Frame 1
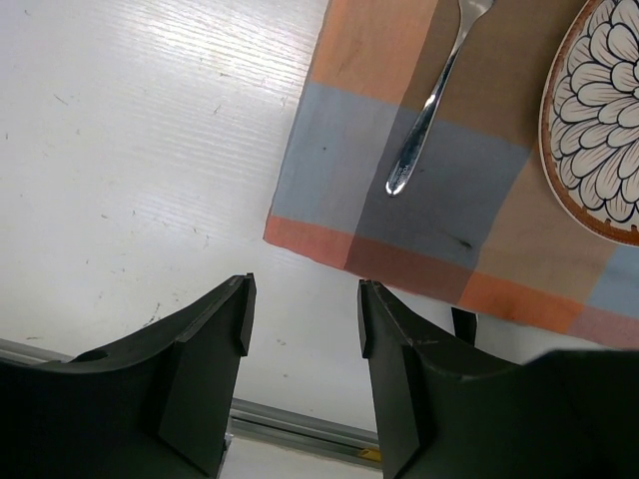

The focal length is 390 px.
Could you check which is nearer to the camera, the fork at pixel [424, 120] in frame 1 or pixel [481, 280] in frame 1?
The fork at pixel [424, 120] in frame 1
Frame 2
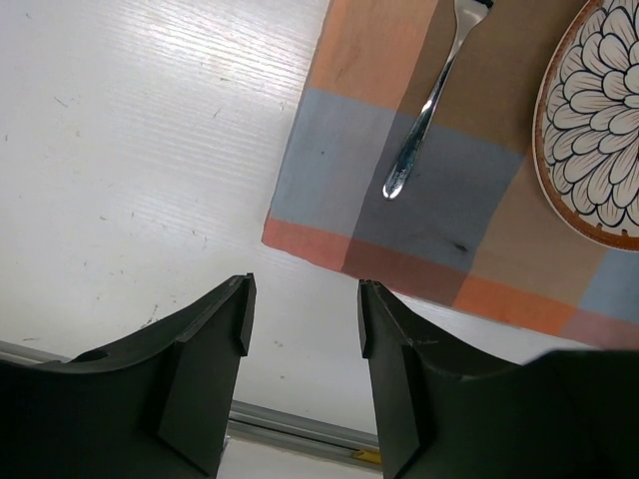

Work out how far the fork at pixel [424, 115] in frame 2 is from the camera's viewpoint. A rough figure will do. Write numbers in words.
Two hundred eighty-five millimetres
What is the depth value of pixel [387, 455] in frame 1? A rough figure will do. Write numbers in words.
Ninety-seven millimetres
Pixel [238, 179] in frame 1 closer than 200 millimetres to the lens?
No
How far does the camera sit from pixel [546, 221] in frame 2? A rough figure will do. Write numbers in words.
Three hundred eleven millimetres
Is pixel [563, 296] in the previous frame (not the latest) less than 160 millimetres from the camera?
No
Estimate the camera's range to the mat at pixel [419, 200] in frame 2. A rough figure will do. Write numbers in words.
Three hundred eight millimetres
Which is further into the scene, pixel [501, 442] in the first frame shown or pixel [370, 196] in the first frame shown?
Pixel [370, 196] in the first frame shown
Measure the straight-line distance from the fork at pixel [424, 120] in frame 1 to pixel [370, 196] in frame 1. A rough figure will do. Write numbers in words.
Sixty-seven millimetres
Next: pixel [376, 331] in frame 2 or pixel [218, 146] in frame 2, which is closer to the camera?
Pixel [376, 331] in frame 2
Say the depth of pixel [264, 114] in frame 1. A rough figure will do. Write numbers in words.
Two hundred eighty-seven millimetres
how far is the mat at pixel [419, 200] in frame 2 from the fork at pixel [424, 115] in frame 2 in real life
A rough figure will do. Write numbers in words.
Sixty-four millimetres
